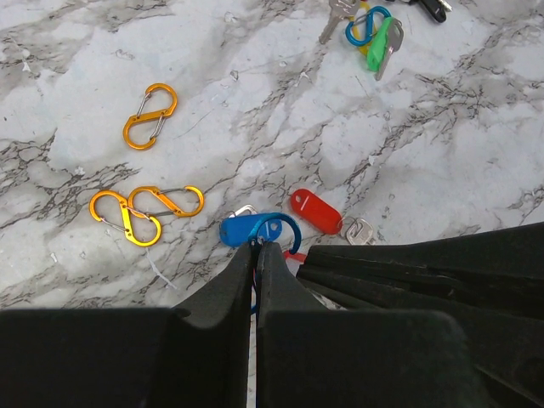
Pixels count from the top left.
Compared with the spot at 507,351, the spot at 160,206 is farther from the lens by 16.5cm.
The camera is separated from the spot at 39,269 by 21.4cm.
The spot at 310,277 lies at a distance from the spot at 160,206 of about 15.1cm.
